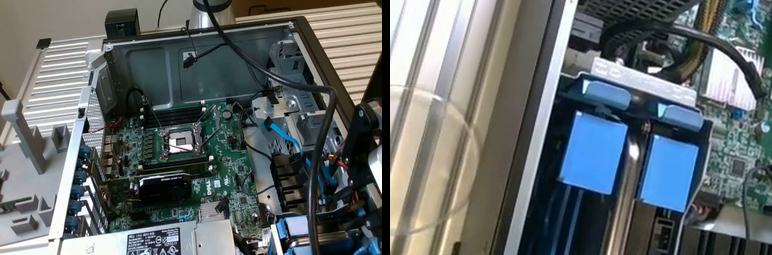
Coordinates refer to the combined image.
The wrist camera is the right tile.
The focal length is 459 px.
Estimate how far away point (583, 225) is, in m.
0.186
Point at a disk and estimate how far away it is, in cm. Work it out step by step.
Pixel: (395, 161)
Edge pixels: (395, 86), (395, 234)
Apparent size = 234 - 86 = 148 px
Physical size ≈ 9.3 cm
Distance from the camera = focal length × physical size / apparent size = 459 × 9.3 / 148 = 28.8 cm
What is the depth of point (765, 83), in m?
0.360
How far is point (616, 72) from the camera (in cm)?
16.9
